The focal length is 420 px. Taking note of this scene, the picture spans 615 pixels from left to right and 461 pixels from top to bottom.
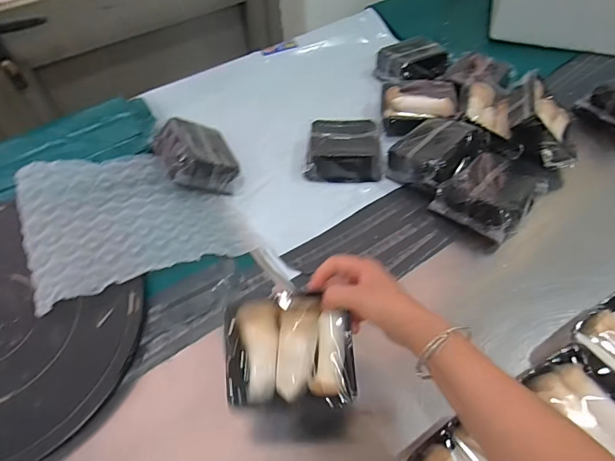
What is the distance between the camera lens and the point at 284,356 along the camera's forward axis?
18.40 inches

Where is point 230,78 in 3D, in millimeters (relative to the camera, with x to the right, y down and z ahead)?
(-171, -337, 929)

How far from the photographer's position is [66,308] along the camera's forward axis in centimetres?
55.9

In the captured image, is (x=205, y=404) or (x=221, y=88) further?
(x=221, y=88)

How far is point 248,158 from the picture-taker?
78.9 centimetres

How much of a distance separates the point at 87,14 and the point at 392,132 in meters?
0.69

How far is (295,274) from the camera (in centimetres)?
62.6

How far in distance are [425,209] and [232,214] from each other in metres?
0.32

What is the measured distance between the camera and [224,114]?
0.88m

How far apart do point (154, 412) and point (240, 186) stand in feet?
1.26

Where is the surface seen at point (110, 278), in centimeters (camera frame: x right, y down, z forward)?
(-26.8, 6.5, 57.3)

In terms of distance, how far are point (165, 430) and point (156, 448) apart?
0.02 metres

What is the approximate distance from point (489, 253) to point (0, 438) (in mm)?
687

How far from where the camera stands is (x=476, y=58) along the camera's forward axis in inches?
35.11

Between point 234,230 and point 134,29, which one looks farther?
point 134,29

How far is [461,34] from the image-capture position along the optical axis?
3.448 feet

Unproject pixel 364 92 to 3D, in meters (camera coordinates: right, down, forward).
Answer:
(0.124, -0.303, 0.921)

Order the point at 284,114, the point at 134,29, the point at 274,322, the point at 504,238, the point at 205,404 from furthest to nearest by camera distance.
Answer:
the point at 134,29 → the point at 284,114 → the point at 504,238 → the point at 205,404 → the point at 274,322

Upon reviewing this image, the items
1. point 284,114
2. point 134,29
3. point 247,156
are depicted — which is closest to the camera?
point 247,156

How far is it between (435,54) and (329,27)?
0.29 metres

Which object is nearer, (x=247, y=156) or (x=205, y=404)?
(x=205, y=404)

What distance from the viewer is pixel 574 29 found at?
0.93m

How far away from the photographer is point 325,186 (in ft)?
2.46
